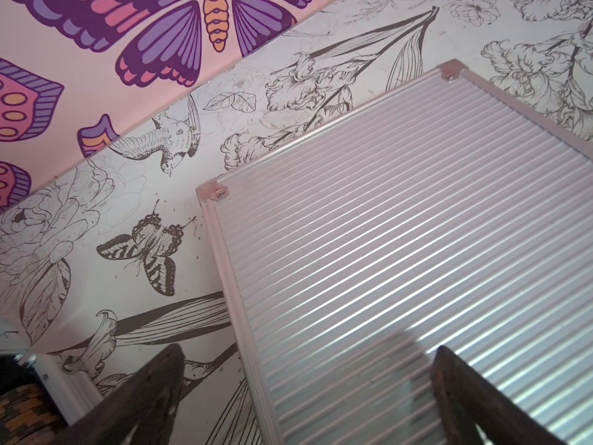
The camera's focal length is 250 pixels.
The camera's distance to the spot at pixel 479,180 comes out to 135 millimetres.
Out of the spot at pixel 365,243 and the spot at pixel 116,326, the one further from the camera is the spot at pixel 116,326.
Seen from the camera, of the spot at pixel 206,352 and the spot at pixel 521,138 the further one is the spot at pixel 206,352.
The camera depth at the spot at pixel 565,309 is 101 millimetres.
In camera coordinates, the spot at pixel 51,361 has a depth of 178 millimetres.
